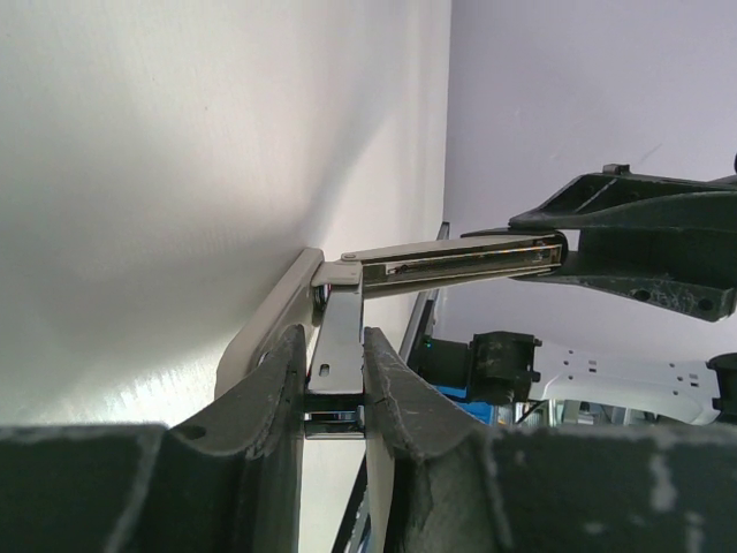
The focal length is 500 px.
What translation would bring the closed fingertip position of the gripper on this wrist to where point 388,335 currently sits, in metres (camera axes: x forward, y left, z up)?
(0.347, -0.030, -0.040)

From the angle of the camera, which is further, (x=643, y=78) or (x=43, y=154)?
(x=643, y=78)

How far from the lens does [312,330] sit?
20.2 cm

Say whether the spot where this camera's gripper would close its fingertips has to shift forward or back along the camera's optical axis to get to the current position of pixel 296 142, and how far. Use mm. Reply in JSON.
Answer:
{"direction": "forward", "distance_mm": 84}

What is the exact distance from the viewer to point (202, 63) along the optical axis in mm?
155

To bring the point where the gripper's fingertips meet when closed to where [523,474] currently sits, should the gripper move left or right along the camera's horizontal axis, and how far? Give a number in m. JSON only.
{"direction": "right", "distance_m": 0.020}

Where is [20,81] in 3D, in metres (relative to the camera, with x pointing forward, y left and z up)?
(0.097, 0.071, 0.040)

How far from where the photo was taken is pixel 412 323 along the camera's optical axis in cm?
63.4

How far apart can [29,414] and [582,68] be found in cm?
79.1

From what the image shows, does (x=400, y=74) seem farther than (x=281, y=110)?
Yes

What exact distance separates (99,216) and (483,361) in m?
0.555

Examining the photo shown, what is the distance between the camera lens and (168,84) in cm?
14.1

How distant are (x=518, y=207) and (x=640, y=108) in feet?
0.724

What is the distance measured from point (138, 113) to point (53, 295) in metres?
0.054

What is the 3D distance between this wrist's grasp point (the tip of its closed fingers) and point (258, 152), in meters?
0.091

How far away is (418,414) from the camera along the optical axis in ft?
0.266

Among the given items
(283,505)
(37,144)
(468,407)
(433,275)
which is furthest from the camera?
(468,407)

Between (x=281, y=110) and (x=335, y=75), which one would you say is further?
(x=335, y=75)

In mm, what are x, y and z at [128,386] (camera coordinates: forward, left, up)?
(138, 69, -32)

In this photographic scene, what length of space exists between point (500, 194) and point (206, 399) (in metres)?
0.744

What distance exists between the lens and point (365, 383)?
0.116 metres

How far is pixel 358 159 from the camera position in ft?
1.091

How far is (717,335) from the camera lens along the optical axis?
0.848 m

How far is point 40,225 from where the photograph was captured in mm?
105

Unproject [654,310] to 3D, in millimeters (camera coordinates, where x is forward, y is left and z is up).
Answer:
(871, -488, -58)

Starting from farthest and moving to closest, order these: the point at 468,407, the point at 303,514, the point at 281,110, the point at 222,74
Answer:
the point at 468,407 → the point at 303,514 → the point at 281,110 → the point at 222,74

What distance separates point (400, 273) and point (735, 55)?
0.683 meters
